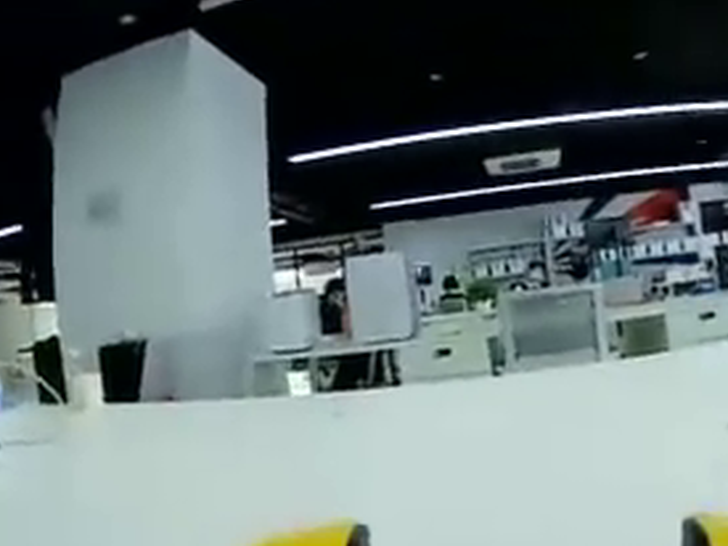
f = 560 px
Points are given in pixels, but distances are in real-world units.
line length the point at (194, 433) to the point at (409, 443): 41 cm
farther one between the point at (149, 510) and the point at (194, 433): The point at (194, 433)
distance between the point at (599, 186) and the point at (149, 510): 468 cm
the point at (644, 33) depth from viewpoint: 331 cm
depth of the point at (88, 507): 49 cm
